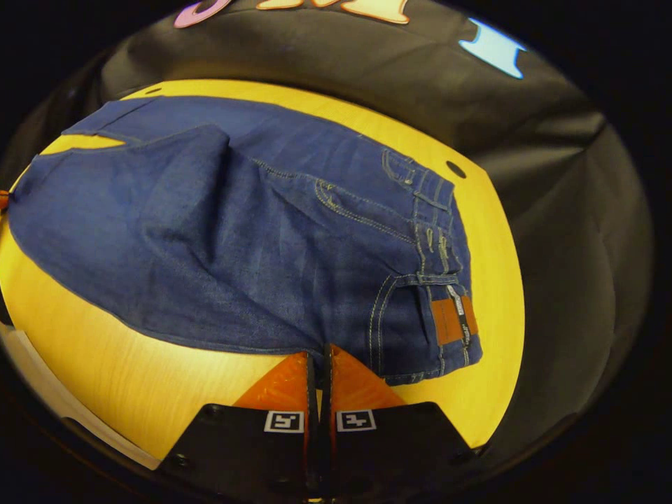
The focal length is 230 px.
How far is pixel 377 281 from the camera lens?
194mm

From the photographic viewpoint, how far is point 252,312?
0.487 feet

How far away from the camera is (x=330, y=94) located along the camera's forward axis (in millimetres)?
426

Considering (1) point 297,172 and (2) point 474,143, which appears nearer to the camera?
(1) point 297,172

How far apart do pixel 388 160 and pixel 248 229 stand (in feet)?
0.815

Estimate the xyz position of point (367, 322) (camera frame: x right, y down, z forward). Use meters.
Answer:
(0.026, 0.064, 0.173)

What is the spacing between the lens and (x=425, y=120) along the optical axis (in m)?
0.433

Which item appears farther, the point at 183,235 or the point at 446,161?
the point at 446,161

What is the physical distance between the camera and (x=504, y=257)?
31.6 centimetres

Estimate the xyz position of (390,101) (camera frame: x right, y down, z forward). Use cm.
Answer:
(13.7, -40.4, 41.4)

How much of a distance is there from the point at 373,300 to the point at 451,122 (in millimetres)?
531

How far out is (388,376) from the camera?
15.7 cm

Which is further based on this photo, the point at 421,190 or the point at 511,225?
the point at 511,225

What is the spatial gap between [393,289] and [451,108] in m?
0.514

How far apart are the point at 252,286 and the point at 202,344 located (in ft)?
0.207

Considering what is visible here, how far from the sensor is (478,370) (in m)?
0.193

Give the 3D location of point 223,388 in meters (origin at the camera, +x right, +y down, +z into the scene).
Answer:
(-0.077, 0.108, 0.116)

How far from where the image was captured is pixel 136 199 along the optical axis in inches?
5.89

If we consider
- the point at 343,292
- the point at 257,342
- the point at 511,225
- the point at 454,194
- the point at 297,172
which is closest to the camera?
the point at 257,342

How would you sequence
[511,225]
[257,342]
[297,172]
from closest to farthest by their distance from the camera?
1. [257,342]
2. [297,172]
3. [511,225]

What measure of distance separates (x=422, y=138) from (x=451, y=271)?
39.0 centimetres

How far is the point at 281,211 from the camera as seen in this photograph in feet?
0.665

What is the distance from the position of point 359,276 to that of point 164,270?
6.43 inches
